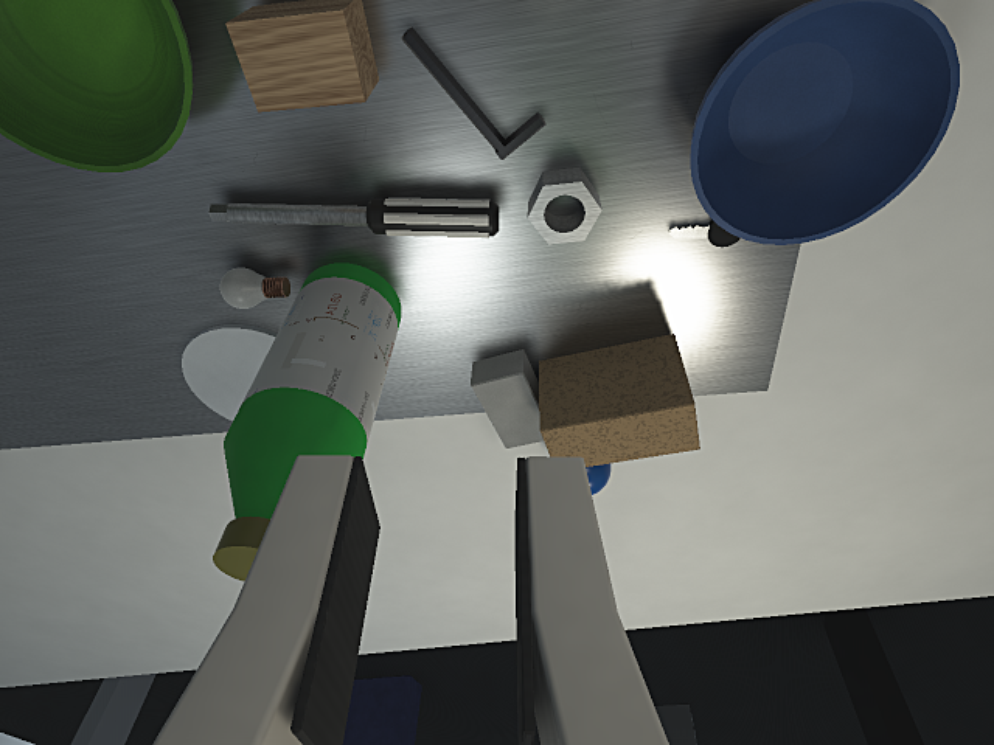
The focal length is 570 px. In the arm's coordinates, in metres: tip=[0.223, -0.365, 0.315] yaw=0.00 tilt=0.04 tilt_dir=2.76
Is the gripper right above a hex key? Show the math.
Hex key: at (468, 103)
Going straight down, the gripper lands at: (497, 93)
Gap right in the picture: about -0.013 m
Gap up in the picture: about -0.002 m
Picture right, in the arm's axes = (cos(yaw), sin(yaw)) = (cos(0.00), sin(0.00)) = (1.000, 0.000)
Picture up, in the arm's axes = (-sin(yaw), cos(yaw)) = (0.000, 1.000)
Move = gap right * picture right + gap up * picture up = -0.013 * (1.000, 0.000) + (-0.002) * (0.000, 1.000) = (-0.013, -0.002) m
New position = tip + move = (0.223, -0.365) + (-0.013, -0.002) = (0.210, -0.367) m
Length of the move = sqrt((-0.013)^2 + (-0.002)^2) = 0.013 m
Lined up (within 0.02 m)? 0.013 < 0.02, so yes
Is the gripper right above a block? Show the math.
Block: at (305, 53)
Going straight down, the gripper lands at: (497, 93)
Gap right in the picture: about -0.075 m
Gap up in the picture: about 0.024 m
Picture right, in the arm's axes = (cos(yaw), sin(yaw)) = (cos(0.00), sin(0.00)) = (1.000, 0.000)
Picture up, in the arm's axes = (-sin(yaw), cos(yaw)) = (0.000, 1.000)
Move = gap right * picture right + gap up * picture up = -0.075 * (1.000, 0.000) + 0.024 * (0.000, 1.000) = (-0.075, 0.024) m
New position = tip + move = (0.223, -0.365) + (-0.075, 0.024) = (0.148, -0.341) m
Length of the move = sqrt((-0.075)^2 + 0.024^2) = 0.079 m
Lined up (within 0.02 m)? 0.079 >= 0.02, so no
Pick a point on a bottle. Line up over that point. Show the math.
Bottle: at (308, 396)
Going straight down, the gripper lands at: (497, 93)
Gap right in the picture: about -0.079 m
Gap up in the picture: about -0.095 m
Picture right, in the arm's axes = (cos(yaw), sin(yaw)) = (cos(0.00), sin(0.00)) = (1.000, 0.000)
Picture up, in the arm's axes = (-sin(yaw), cos(yaw)) = (0.000, 1.000)
Move = gap right * picture right + gap up * picture up = -0.079 * (1.000, 0.000) + (-0.095) * (0.000, 1.000) = (-0.079, -0.095) m
New position = tip + move = (0.223, -0.365) + (-0.079, -0.095) = (0.144, -0.460) m
Length of the move = sqrt((-0.079)^2 + (-0.095)^2) = 0.124 m
Lined up to begin with (within 0.02 m)? 0.124 >= 0.02, so no
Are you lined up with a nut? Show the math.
Nut: at (566, 224)
Going straight down, the gripper lands at: (497, 93)
Gap right in the picture: about 0.036 m
Gap up in the picture: about -0.061 m
Picture right, in the arm's axes = (cos(yaw), sin(yaw)) = (cos(0.00), sin(0.00)) = (1.000, 0.000)
Picture up, in the arm's axes = (-sin(yaw), cos(yaw)) = (0.000, 1.000)
Move = gap right * picture right + gap up * picture up = 0.036 * (1.000, 0.000) + (-0.061) * (0.000, 1.000) = (0.036, -0.061) m
New position = tip + move = (0.223, -0.365) + (0.036, -0.061) = (0.259, -0.426) m
Length of the move = sqrt(0.036^2 + (-0.061)^2) = 0.071 m
Lined up (within 0.02 m)? 0.071 >= 0.02, so no
